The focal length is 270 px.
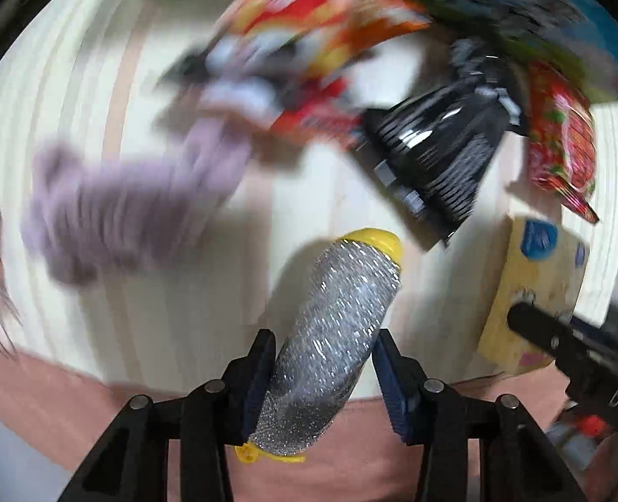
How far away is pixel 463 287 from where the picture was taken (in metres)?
0.161

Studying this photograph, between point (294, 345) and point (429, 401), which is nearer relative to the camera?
point (429, 401)

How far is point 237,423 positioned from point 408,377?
0.055 m

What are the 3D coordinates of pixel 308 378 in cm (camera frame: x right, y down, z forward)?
(0.0, 4.7, 9.1)

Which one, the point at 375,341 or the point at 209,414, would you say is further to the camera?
the point at 375,341

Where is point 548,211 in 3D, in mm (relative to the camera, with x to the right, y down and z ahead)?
(202, -37, 155)

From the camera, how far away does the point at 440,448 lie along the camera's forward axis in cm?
4.2

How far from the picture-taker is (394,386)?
7.6 cm

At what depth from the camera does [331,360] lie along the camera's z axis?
0.300 ft

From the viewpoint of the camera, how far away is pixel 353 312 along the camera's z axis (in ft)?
0.315

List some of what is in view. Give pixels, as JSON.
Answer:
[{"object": "black striped packet", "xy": [441, 153]}, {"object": "white table", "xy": [148, 300]}, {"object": "purple fuzzy cloth", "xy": [125, 206]}]

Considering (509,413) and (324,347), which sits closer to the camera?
(509,413)

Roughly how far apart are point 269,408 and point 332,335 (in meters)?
0.043

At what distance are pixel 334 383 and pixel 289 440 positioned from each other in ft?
0.129

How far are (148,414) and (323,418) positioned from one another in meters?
0.069

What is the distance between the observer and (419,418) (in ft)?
0.198

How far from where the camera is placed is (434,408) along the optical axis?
2.32 inches

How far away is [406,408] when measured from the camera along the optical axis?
0.064 metres
